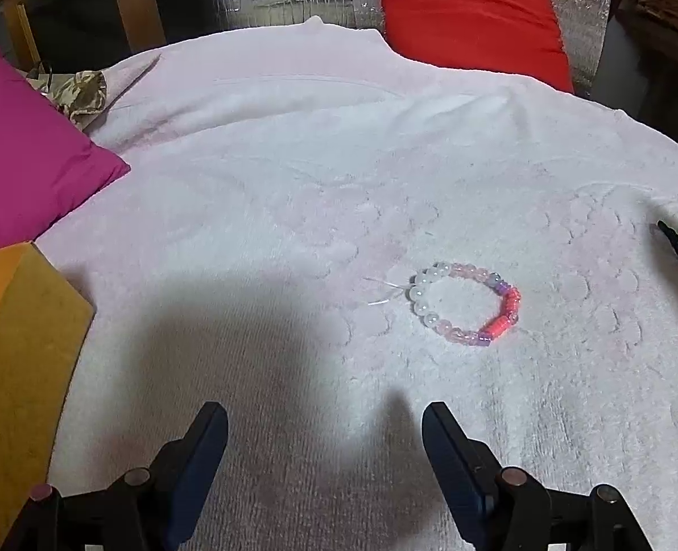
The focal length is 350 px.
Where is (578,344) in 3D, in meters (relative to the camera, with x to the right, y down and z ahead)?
(0.123, 0.031, 0.146)

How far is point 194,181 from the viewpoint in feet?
0.858

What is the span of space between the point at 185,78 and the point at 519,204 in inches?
16.08

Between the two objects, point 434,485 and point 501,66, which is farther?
point 501,66

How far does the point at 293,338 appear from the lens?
0.514ft

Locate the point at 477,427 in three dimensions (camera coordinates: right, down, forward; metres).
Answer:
(0.058, 0.061, 0.126)

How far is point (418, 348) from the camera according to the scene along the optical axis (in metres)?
0.152

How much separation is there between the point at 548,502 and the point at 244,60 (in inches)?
19.31

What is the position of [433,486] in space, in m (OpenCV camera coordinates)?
(0.037, 0.078, 0.111)

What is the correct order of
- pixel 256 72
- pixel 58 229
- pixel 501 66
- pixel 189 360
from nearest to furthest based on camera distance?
pixel 189 360, pixel 58 229, pixel 256 72, pixel 501 66

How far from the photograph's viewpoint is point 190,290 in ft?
0.588

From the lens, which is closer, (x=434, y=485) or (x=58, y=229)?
(x=434, y=485)

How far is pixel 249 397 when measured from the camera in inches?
5.42

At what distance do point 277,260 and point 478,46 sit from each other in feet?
2.006

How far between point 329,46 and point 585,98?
0.795 m

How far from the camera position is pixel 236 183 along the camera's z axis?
24.7 cm

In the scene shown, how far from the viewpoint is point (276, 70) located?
1.233ft

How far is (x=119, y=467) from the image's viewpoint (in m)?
0.114

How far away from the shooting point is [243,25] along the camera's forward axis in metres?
0.695

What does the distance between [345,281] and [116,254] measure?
0.528ft

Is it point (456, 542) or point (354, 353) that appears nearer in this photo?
point (456, 542)

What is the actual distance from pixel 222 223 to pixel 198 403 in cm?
12.1

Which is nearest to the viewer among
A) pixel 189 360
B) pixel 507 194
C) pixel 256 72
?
pixel 189 360
